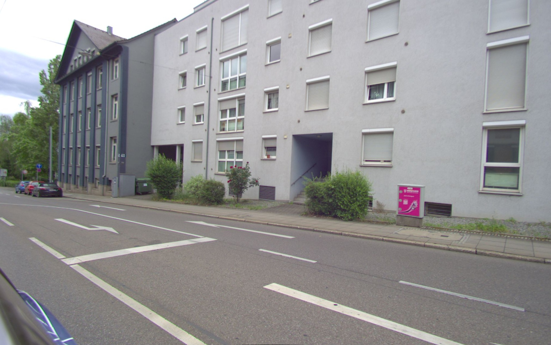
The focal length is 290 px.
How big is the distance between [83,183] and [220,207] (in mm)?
23215

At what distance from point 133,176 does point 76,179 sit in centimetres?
1309

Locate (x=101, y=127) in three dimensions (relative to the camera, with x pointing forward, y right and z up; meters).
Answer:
(27.18, -16.12, 4.05)

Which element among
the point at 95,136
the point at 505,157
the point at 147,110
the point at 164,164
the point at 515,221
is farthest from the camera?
the point at 95,136

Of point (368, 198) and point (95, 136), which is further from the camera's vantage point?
point (95, 136)

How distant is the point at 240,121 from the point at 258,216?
8.86 m

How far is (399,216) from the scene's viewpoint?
1123cm

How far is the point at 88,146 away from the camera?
30075mm

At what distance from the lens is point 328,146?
18.5m

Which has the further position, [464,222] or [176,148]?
[176,148]

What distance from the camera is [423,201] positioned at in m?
8.73

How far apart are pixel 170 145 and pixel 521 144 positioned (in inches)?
898

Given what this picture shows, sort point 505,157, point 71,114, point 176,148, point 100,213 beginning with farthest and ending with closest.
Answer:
point 71,114 → point 176,148 → point 100,213 → point 505,157

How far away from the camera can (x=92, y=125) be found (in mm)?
28728

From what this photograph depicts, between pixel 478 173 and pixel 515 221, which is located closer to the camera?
pixel 515 221

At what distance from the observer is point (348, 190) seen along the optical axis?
1040 cm

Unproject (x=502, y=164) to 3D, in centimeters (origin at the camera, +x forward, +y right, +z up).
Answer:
(986, 795, 25)

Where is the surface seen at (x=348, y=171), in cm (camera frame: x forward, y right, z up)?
(1091, 296, 0)

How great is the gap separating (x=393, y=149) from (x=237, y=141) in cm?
994

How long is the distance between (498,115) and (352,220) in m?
6.07

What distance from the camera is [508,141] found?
9796mm

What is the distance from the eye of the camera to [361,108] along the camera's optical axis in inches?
512

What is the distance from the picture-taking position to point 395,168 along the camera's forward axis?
39.4 ft
